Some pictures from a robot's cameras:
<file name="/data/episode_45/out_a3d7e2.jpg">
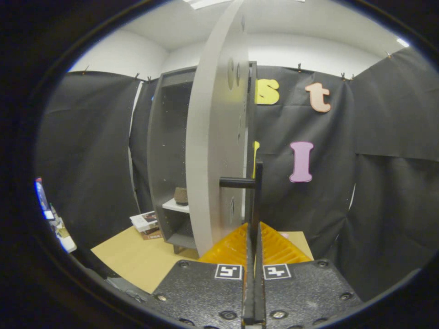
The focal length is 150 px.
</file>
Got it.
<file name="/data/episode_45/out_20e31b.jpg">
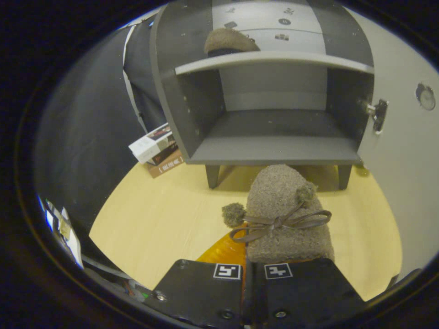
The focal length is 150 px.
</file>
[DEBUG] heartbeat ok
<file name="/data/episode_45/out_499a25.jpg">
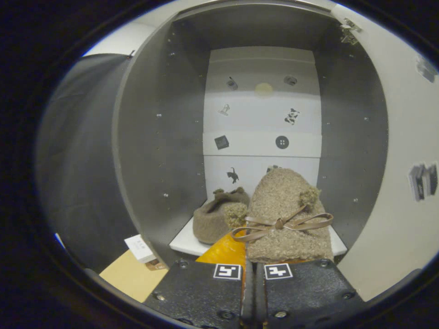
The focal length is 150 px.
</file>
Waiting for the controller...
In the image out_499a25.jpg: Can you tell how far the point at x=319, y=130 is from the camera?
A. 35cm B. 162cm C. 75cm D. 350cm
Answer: A
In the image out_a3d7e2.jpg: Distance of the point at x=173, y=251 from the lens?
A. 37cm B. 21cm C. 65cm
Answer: C
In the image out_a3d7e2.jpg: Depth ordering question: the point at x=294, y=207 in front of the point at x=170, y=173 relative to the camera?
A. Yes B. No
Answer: B
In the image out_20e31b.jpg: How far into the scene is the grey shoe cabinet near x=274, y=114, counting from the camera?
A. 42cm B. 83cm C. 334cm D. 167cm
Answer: A
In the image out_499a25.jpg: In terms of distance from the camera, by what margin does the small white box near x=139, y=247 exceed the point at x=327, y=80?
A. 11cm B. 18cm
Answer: B
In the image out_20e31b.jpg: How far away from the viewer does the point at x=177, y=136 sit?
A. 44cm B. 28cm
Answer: B
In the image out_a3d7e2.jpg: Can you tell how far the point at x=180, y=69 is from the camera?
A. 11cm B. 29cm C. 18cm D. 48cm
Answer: D
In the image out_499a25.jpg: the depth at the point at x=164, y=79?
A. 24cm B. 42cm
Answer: A
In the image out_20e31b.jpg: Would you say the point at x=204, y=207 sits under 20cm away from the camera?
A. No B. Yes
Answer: A
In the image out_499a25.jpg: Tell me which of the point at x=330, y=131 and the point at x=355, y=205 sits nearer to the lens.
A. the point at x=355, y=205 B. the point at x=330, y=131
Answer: A
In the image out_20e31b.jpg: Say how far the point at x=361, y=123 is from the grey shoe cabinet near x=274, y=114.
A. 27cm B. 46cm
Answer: A
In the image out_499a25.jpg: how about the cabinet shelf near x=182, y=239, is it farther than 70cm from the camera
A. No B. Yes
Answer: A
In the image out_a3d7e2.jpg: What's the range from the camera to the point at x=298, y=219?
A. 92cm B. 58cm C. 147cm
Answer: A
